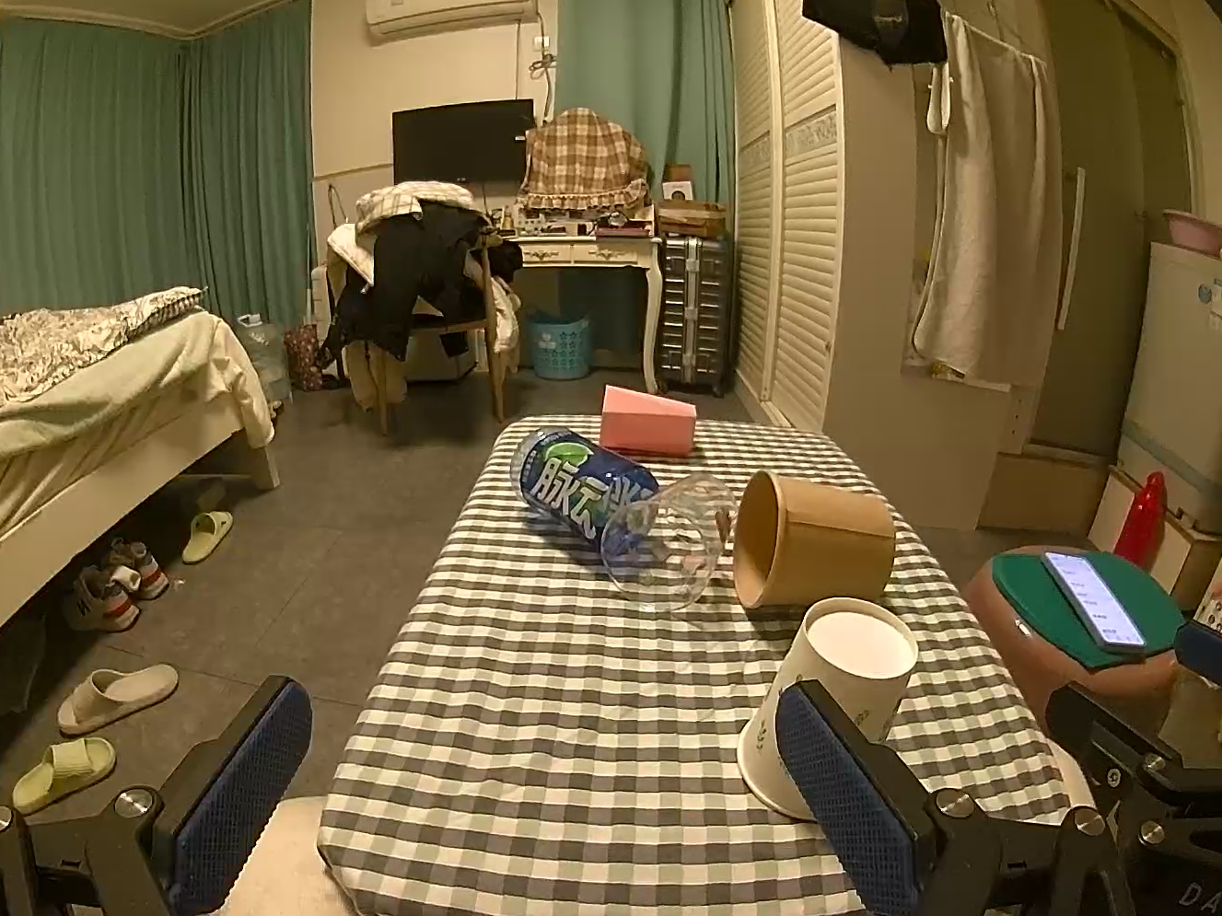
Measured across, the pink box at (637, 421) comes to 5.8 cm.
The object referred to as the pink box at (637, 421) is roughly 9.2 cm long.
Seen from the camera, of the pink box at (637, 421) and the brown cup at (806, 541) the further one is the pink box.
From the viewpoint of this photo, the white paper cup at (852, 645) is 19.5 cm away.
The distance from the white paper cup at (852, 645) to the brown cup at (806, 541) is 11.0 cm.
